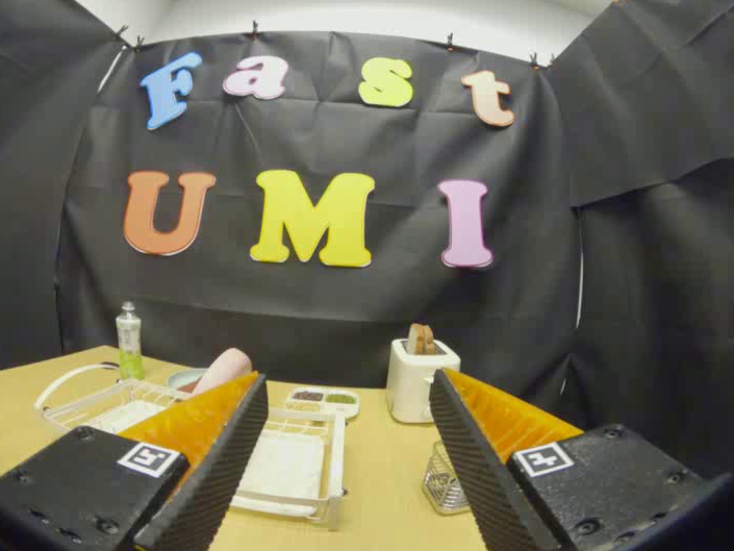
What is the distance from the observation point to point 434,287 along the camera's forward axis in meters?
0.93

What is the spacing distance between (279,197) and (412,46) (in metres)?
0.84

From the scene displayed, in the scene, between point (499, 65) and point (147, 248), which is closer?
point (147, 248)

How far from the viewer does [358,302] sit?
0.91 meters

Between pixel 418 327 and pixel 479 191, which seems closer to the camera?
pixel 418 327

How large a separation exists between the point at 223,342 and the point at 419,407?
0.57m

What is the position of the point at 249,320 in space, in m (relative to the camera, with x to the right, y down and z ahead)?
(-0.318, 0.145, 0.870)

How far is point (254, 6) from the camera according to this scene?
3.210 feet

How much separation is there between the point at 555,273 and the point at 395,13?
54.11 inches

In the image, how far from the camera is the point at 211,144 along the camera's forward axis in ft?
2.83

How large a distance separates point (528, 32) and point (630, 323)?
1.50m

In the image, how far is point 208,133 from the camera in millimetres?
862

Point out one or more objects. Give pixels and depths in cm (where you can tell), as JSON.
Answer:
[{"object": "wooden table", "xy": [386, 528]}, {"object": "white dish rack", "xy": [293, 476], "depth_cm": 37.1}, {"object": "small wire basket", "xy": [444, 483]}, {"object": "pink plate", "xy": [222, 370]}, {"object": "small white dish", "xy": [324, 400], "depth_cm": 68.4}, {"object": "white toaster", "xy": [415, 379], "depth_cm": 60.2}]

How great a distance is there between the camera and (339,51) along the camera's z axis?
91.9 centimetres

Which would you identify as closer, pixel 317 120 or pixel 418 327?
pixel 418 327

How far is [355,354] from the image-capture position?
900 millimetres

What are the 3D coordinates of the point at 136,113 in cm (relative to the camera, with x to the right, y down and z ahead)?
(-80.3, -62.7, 82.3)

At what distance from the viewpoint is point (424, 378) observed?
598 mm
